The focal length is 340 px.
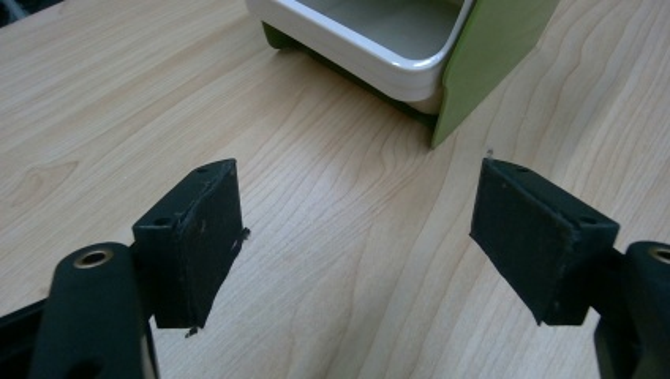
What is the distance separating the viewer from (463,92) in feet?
0.580

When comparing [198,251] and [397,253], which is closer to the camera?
[198,251]

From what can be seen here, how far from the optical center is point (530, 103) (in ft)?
0.708

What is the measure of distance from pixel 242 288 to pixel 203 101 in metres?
0.133

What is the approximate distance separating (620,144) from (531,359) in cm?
13.9

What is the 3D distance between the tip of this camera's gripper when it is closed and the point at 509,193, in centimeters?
4.2

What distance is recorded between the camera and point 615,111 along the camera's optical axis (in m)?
0.209

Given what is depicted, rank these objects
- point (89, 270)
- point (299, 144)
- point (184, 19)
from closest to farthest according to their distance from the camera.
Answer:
point (89, 270) < point (299, 144) < point (184, 19)

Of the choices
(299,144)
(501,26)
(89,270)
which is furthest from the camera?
(299,144)

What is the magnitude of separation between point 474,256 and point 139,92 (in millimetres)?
236

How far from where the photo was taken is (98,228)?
0.179 metres

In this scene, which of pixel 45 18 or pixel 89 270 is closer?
pixel 89 270

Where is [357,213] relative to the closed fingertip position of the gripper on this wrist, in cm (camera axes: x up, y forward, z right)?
(-1.1, 6.6, 0.2)

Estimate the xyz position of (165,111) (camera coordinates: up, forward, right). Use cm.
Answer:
(5.2, 22.4, -11.2)

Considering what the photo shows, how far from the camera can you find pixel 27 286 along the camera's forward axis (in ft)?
0.537

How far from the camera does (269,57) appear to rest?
0.251 metres

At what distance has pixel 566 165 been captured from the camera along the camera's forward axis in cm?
19.0

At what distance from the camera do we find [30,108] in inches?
9.07

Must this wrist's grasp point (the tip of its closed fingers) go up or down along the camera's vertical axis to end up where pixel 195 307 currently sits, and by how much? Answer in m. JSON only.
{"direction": "down", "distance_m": 0.024}

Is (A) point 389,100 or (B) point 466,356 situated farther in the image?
(A) point 389,100

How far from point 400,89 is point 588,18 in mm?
218

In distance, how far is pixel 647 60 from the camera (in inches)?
9.16

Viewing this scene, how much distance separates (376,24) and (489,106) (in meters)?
0.106

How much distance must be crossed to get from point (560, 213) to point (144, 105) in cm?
24.3

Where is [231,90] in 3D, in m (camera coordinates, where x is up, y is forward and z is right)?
(0.067, 0.233, -0.070)

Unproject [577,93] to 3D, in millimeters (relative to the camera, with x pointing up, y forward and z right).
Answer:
(62, 219, 156)

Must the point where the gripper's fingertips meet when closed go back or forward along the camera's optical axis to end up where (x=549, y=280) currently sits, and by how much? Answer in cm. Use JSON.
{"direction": "back", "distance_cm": 3.6}
